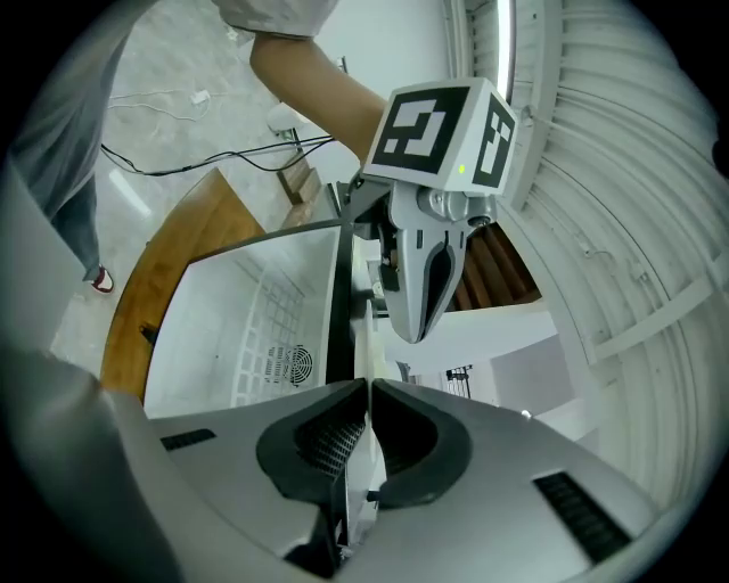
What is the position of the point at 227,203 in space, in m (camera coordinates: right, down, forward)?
(-0.543, -0.348, 0.514)

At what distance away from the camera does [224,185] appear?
1.588 feet

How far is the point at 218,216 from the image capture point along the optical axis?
0.488 meters

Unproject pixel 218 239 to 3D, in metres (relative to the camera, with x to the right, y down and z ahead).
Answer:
(-0.547, -0.195, 0.500)

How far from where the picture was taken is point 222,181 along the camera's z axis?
1.545 feet

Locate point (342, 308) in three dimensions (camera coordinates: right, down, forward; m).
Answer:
(-0.028, 0.017, 0.194)

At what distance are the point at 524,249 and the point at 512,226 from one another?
324 millimetres

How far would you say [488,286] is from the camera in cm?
198.4

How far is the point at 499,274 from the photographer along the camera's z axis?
1.830 metres

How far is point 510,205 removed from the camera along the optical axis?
1.507 metres

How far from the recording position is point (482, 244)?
2.151m

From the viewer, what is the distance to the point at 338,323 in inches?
7.28

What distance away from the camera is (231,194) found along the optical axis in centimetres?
52.4
